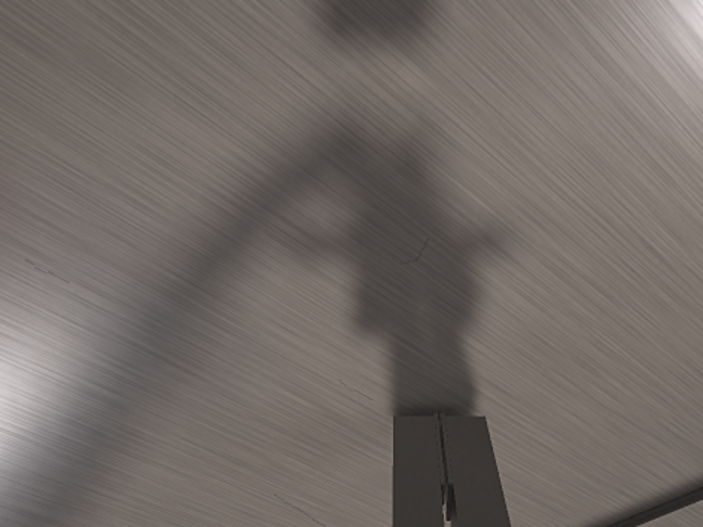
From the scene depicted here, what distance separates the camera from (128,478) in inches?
5.10

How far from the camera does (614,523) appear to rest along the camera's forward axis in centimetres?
13.2

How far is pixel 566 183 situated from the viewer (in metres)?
0.09

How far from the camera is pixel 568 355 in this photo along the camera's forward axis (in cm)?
10.4

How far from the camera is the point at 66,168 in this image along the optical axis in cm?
9.1

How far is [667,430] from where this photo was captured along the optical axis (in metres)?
0.11

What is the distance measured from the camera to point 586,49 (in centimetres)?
7.6

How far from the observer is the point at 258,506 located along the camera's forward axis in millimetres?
133

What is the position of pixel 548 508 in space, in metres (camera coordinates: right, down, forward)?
(0.059, 0.074, 0.130)

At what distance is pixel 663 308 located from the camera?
97 millimetres
